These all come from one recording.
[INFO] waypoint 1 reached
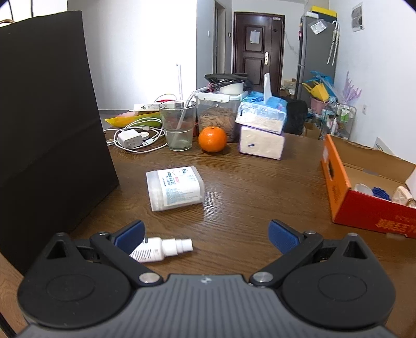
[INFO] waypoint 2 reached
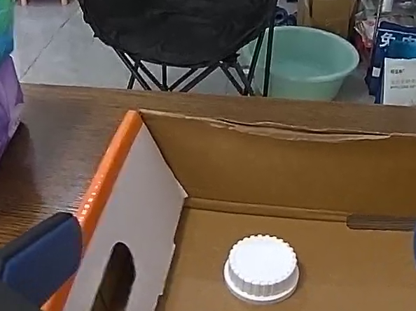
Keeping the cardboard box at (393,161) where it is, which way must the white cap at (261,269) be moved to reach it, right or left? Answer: right
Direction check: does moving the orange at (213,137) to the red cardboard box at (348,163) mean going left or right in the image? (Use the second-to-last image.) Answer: right
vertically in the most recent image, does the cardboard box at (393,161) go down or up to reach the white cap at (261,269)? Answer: down
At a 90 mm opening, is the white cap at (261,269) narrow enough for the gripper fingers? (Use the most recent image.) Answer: yes
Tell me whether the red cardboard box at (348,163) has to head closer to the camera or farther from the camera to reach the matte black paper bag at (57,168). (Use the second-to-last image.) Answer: closer
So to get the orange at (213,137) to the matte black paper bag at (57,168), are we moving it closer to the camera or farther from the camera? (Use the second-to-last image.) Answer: closer
